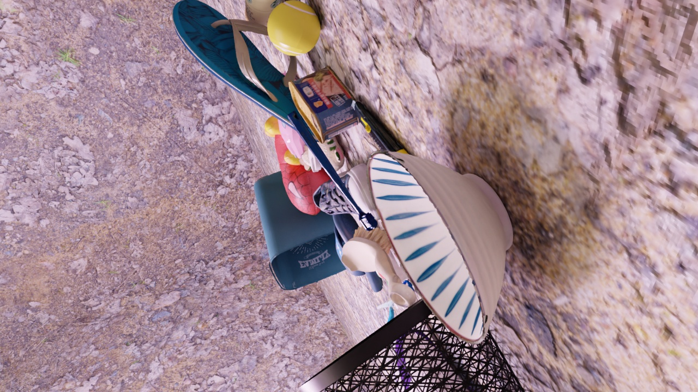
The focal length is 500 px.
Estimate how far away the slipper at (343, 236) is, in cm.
91.8
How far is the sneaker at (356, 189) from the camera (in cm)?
77.5
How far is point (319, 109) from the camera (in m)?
0.64
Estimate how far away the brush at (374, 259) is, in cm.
61.8
